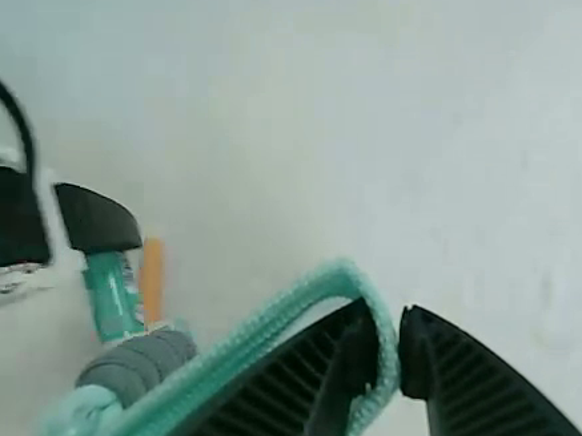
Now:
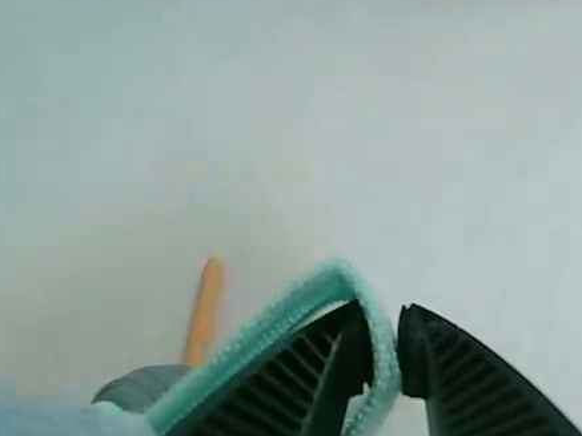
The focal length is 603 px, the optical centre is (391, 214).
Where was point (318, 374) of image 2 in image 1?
on the gripper
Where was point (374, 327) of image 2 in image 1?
moved
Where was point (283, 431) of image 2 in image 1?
on the gripper
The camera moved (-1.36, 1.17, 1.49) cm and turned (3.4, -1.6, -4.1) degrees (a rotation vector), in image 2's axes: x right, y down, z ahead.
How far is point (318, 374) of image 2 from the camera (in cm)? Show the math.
In image 1: it moves with the camera, so can't triangulate
Depth by eye: about 10.9 cm
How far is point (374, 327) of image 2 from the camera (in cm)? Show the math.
In image 1: it moved, so can't triangulate
Depth by eye: about 13.0 cm
